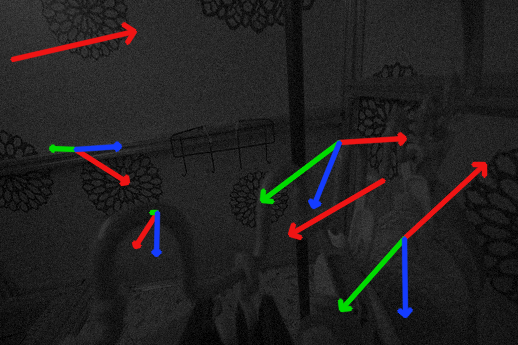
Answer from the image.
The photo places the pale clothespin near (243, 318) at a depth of 84 millimeters.
